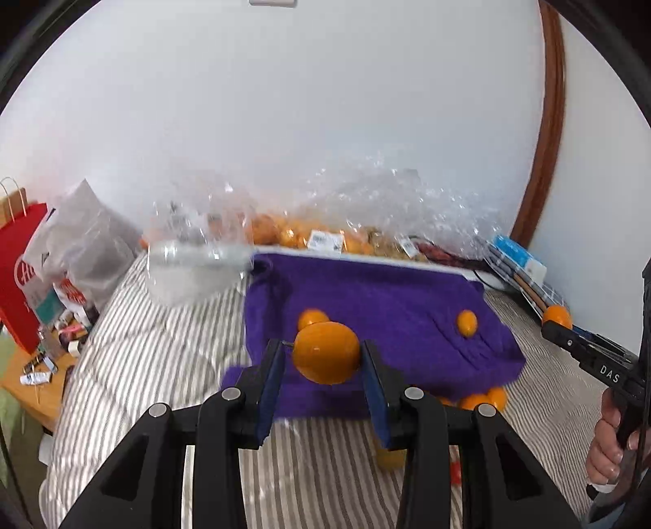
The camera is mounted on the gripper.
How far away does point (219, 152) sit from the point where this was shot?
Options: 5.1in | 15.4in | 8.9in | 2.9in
15.4in
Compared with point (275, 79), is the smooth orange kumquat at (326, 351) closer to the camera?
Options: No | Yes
Yes
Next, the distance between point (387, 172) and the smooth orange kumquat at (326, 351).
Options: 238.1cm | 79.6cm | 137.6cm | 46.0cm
46.0cm
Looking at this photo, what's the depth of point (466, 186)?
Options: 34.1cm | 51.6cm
51.6cm
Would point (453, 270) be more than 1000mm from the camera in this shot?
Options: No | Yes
No
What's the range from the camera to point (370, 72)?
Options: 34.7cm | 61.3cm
34.7cm
